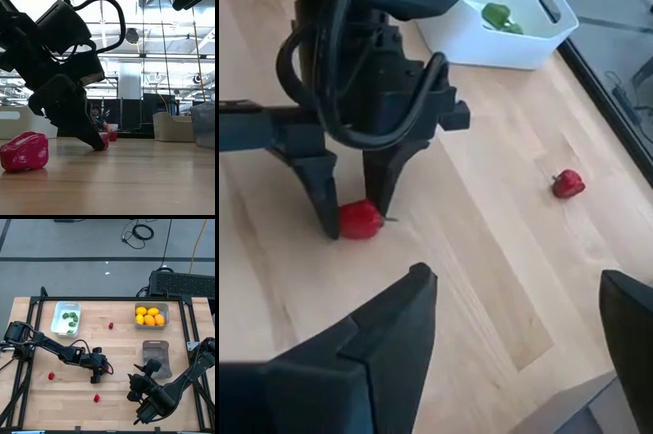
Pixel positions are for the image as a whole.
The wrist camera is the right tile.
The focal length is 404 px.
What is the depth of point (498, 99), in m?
0.489
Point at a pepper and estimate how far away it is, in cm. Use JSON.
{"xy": [361, 220], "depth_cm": 29.9}
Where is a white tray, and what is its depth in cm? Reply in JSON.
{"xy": [513, 41], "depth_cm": 48.1}
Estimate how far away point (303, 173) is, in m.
0.255
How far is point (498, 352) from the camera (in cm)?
32.2
